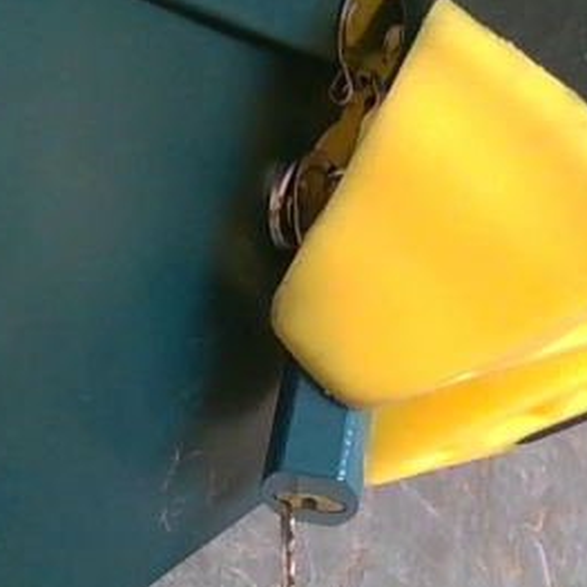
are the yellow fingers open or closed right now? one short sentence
The gripper looks closed.
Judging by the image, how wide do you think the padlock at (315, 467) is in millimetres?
11 mm
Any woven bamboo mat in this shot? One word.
No
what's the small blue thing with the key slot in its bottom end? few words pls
a padlock
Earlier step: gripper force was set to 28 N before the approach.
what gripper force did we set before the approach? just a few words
28 N
